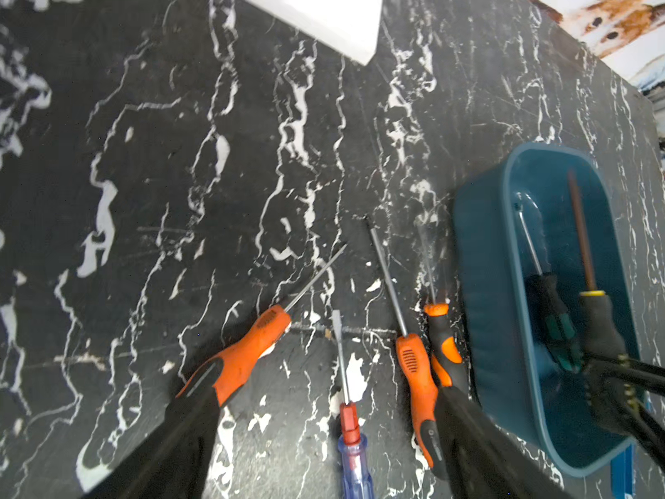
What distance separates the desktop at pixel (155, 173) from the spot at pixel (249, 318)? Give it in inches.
4.2 in.
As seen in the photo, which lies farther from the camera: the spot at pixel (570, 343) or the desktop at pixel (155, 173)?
The spot at pixel (570, 343).
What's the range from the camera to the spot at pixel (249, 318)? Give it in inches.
7.5 in.
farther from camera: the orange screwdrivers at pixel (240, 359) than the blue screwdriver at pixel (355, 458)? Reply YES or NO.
NO.
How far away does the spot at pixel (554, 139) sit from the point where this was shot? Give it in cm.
37.5 cm.
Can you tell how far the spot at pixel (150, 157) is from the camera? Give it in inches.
6.9 in.
